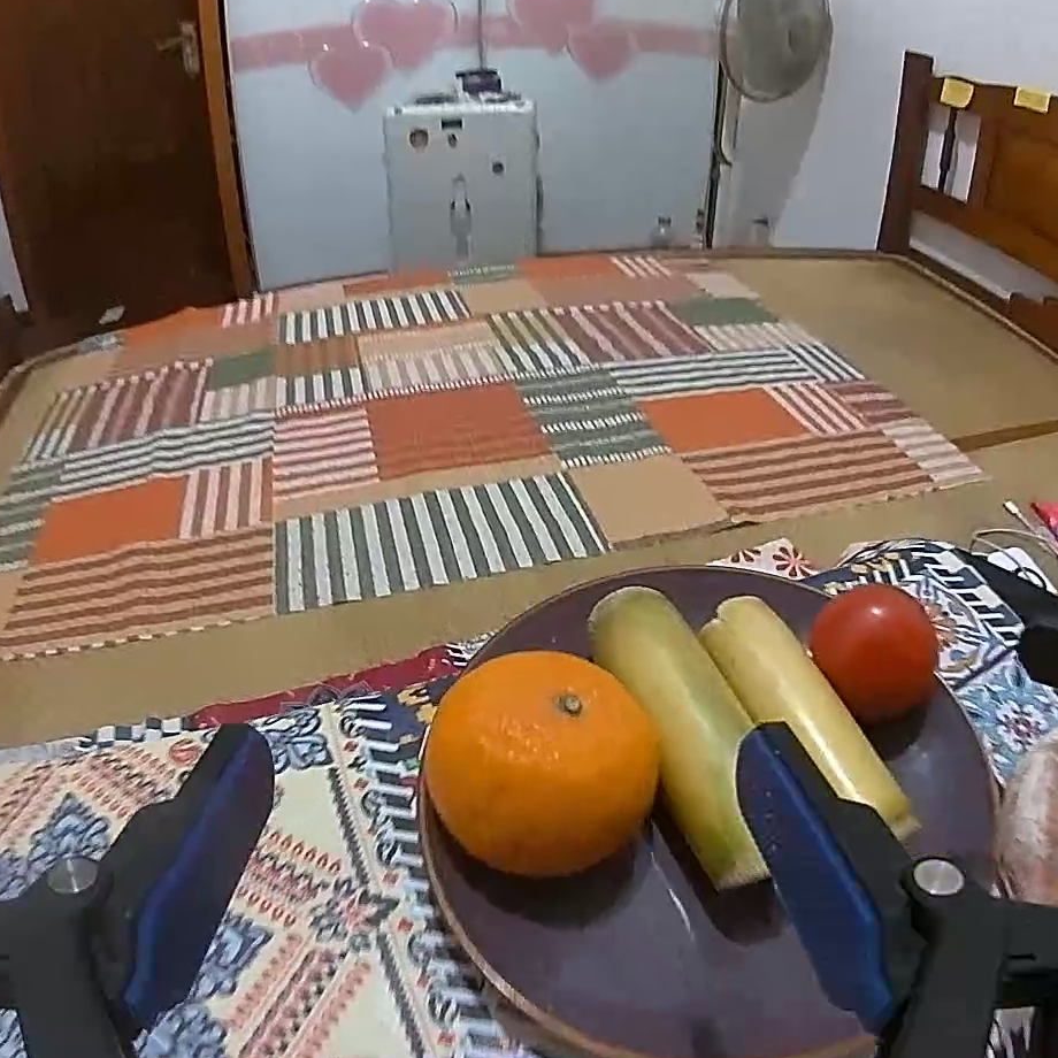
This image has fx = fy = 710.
[request] If I tell you to grab whichever is farther left in the image, which do you take, the tomato seen at <873, 641> or the large orange seen at <541, 756>?
[reply] the large orange
[request] Which direction, right or left, must x grow across the image so that the large orange seen at <541, 756> gets a larger x than the tomato seen at <873, 641>?
[reply] left
